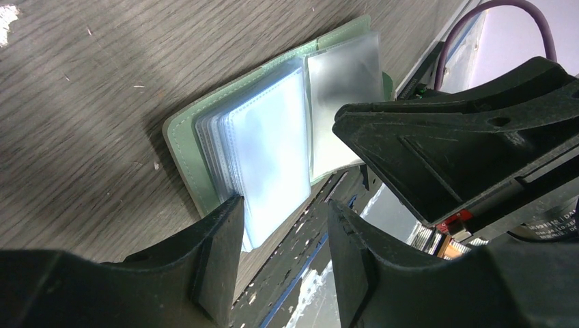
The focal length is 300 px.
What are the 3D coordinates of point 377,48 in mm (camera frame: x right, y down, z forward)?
(57, -75, 189)

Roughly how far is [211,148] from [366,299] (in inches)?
3.36

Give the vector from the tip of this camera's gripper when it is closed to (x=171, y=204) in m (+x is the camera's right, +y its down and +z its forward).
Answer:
(-0.052, 0.000, -0.014)

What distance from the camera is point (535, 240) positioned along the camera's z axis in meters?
0.17

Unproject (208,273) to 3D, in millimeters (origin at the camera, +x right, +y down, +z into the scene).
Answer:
(-23, 30, 83)

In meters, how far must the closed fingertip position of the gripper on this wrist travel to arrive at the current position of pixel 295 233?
0.10

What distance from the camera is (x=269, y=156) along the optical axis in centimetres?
15.3

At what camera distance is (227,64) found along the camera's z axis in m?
0.13

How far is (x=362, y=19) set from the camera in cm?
19.3

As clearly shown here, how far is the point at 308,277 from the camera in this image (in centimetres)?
29.3

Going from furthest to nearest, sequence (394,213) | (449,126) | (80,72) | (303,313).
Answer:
1. (394,213)
2. (303,313)
3. (449,126)
4. (80,72)

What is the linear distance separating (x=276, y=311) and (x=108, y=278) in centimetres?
24.9

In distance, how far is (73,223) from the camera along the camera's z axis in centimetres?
10.5

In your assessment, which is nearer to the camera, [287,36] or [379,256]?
[379,256]

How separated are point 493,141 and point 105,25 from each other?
6.73 inches

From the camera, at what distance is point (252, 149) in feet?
0.46

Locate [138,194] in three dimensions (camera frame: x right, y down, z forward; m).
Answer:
(-0.062, 0.012, 0.121)

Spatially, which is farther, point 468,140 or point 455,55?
point 455,55

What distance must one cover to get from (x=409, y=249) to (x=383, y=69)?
215 mm

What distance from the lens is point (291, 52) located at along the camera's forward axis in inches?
6.11

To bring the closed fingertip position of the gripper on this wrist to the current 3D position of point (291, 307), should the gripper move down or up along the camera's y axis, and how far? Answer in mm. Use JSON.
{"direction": "down", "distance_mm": 119}

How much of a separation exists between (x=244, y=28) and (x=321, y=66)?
55 mm

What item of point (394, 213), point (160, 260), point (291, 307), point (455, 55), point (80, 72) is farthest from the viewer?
point (394, 213)

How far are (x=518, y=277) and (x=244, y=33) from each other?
0.433 feet

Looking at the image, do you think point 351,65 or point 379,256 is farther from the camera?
point 351,65

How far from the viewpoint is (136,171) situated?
116 millimetres

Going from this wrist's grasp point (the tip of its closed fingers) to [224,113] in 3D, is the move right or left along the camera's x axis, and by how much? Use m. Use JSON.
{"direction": "left", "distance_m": 0.024}
